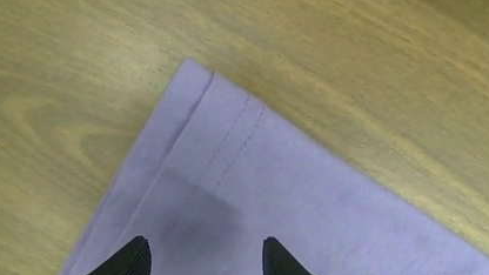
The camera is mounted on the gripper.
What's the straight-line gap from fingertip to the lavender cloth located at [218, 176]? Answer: ~3.0 cm.
